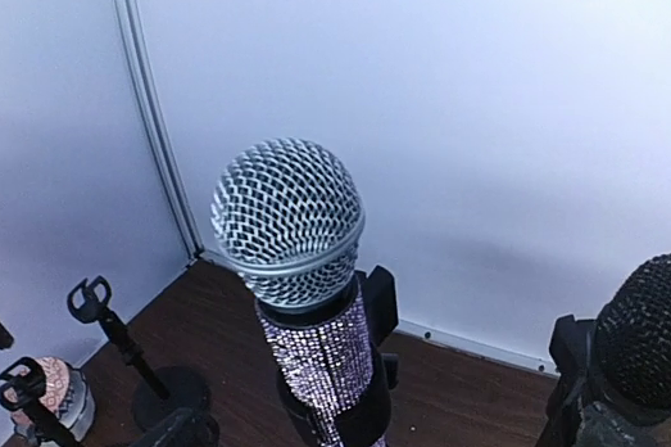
A caption banner slides in from one edge of the photo. From which edge, bottom or top, must it come to cover the black microphone located at <648, 359> before the purple microphone located at <289, 213>?
Bottom.

Two claims: the purple microphone located at <289, 213> is to the left of the black microphone located at <648, 359>, or the purple microphone located at <289, 213> is to the right of the black microphone located at <648, 359>, from the camera's view. Which direction appears in the false claim: right or left?
Right.

Which way would a fan aimed from the purple microphone located at <289, 213> at the black microphone located at <648, 359> push the air, right or left as seen by the camera?
Right.

